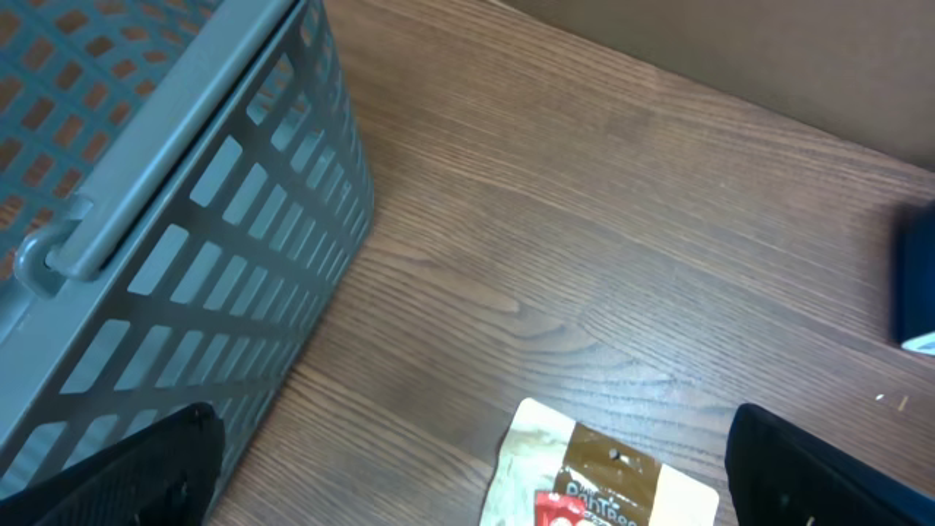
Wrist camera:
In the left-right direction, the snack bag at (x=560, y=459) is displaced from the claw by 6.7 centimeters to the right.
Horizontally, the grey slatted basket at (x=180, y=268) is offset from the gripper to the left.
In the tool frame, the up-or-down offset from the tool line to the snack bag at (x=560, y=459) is 21.1 centimeters down.
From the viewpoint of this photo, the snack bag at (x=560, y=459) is 35.0 centimeters away.
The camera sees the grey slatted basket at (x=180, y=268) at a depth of 17.5 centimeters.
